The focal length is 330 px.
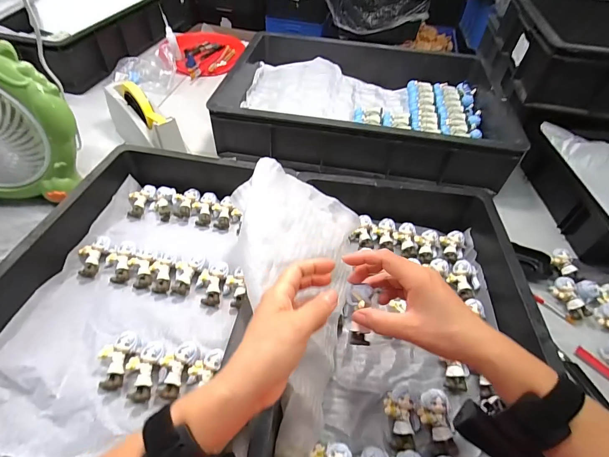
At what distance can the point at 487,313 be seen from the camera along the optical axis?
45.5cm

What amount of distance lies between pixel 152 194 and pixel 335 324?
37.8cm

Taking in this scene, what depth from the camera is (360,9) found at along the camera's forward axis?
5.475ft

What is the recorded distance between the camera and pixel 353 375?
15.90 inches

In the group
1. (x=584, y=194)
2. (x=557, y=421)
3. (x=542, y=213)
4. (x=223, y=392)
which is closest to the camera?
(x=223, y=392)

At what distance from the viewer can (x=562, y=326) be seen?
1.513 feet

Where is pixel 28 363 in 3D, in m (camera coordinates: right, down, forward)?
(-0.317, 0.155, 0.377)

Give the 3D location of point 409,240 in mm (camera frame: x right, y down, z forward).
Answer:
(172, 20, 536)

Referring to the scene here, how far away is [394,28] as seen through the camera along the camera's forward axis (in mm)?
1735

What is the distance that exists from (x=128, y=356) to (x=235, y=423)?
223mm

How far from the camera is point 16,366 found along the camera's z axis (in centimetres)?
37.1

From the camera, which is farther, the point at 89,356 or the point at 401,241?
the point at 401,241

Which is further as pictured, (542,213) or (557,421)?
(542,213)

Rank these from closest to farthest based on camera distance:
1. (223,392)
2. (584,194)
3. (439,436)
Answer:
1. (223,392)
2. (439,436)
3. (584,194)

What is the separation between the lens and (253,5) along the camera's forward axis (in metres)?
2.089

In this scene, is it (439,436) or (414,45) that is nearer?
(439,436)

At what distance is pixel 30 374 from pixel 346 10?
1.908m

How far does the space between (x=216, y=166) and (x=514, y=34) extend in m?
0.718

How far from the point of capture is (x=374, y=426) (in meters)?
0.373

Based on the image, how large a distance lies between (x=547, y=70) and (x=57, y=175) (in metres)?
0.853

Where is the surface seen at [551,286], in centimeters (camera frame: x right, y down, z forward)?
(37.5, 8.9, 50.0)

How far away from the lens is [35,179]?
0.537m

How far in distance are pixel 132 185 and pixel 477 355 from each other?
0.558 metres
